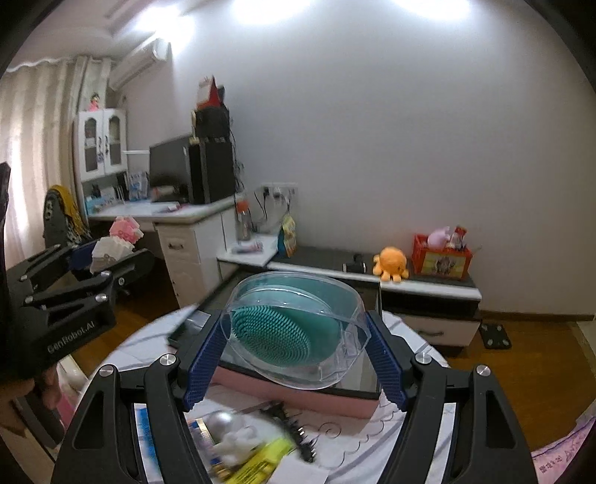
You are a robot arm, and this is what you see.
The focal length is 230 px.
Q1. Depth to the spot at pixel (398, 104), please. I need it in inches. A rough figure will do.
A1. 38 in

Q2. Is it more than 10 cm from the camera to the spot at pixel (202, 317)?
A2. Yes

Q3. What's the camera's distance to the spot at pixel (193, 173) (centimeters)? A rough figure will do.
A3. 116 cm

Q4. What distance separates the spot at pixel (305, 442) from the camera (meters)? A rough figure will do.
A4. 0.19 m

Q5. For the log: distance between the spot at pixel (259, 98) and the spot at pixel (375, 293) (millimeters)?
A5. 1384 mm

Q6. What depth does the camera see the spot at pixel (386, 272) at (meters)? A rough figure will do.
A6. 1.08 m

